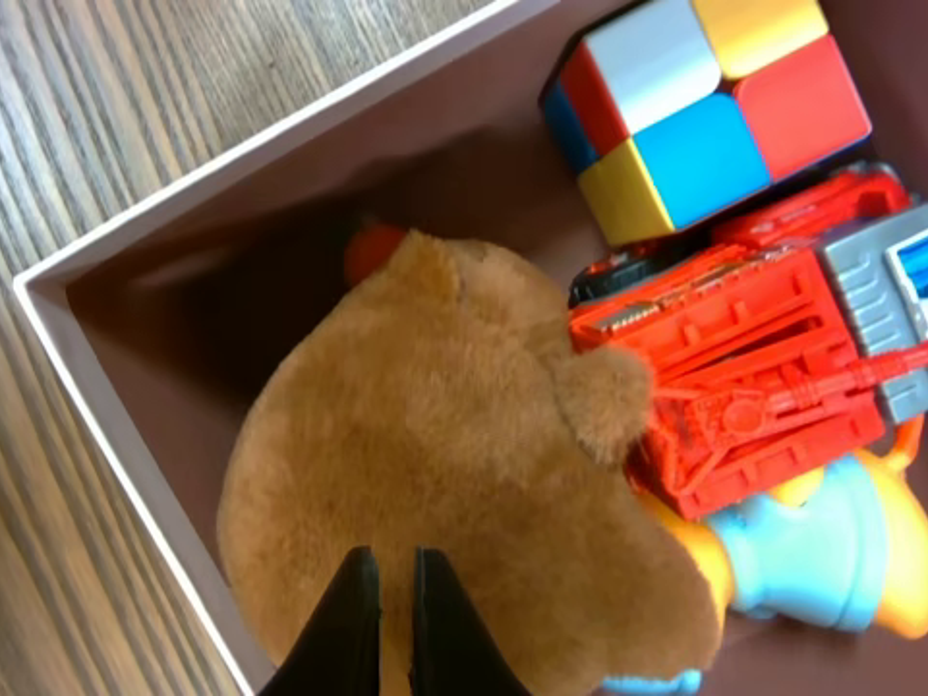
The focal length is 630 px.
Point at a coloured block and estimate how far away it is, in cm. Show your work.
Pixel: (696, 147)
Opposite edges: (654, 182), (749, 135)
Apparent span = √((749 − 654)² + (182 − 135)²) = 106 px
Physical span ≈ 2.4 cm
Depth = focal length × physical span ÷ apparent span = 630 × 2.4 ÷ 106 = 14.3 cm
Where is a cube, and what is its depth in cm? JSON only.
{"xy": [760, 29], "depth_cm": 14.1}
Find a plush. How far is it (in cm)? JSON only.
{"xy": [437, 435], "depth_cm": 11.9}
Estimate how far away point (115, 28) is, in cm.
19.3
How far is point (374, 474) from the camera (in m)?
0.117
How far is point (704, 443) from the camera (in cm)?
12.3
